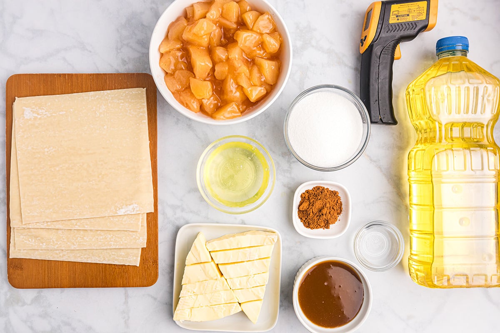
Q: Measure the width of the small glass bowl of water at (379, 245) from the image. Give it in inches. Tell me briefly.
A: roughly 2.5 in
Q: Calculate the distance from the diced apple chunk at (200, 61) to the white ceramic bowl at (334, 227). Give it in inches. Tell me briefly.
A: I get 10.0 in.
Q: How far should the jaws open to grab the clear glass bowl at (357, 106)? Give it in inches. Tell me briefly.
A: The clear glass bowl at (357, 106): about 4.0 in.
Q: Check the length of the diced apple chunk at (200, 61). Give it in inches. Tell me briefly.
A: close to 1.4 in
Q: How broad is the glass bowl of sugar at (326, 127)? Give it in inches. Tell me briefly.
A: 3.9 in or so.
Q: How wide do my fingers need to spread to hold the white ceramic bowl at (334, 227)? Give it in inches. Tell me briefly.
A: Somewhere near 2.8 in.
Q: Any idea how far the clear glass bowl at (357, 106) is from the glass bowl of sugar at (326, 127)? Give it in inches. Tell me briefly.
A: Close to 2.0 in.
